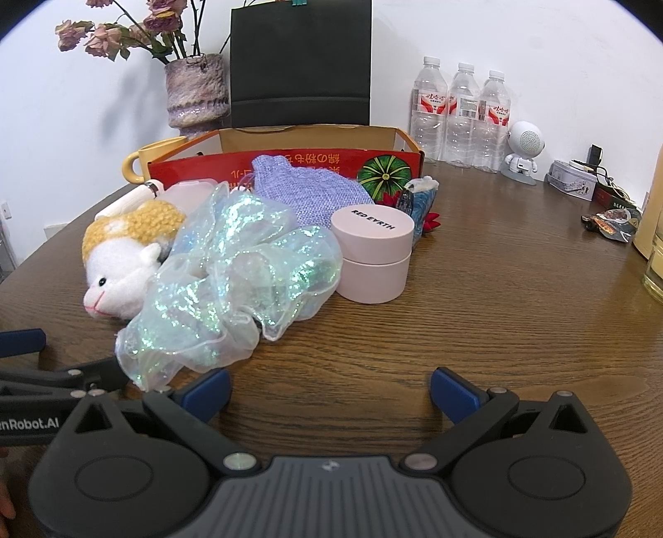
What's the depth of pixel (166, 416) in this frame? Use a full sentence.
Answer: Relative to the camera, pixel (166, 416) sits at a depth of 6.8 centimeters.
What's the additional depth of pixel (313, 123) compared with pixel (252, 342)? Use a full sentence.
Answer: The extra depth of pixel (313, 123) over pixel (252, 342) is 32.5 centimeters.
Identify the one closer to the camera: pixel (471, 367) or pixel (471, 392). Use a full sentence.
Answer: Comparing pixel (471, 367) with pixel (471, 392), the nearer to the camera is pixel (471, 392).
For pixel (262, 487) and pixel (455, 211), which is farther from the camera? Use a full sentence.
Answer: Checking pixel (262, 487) against pixel (455, 211), the farther from the camera turns out to be pixel (455, 211).
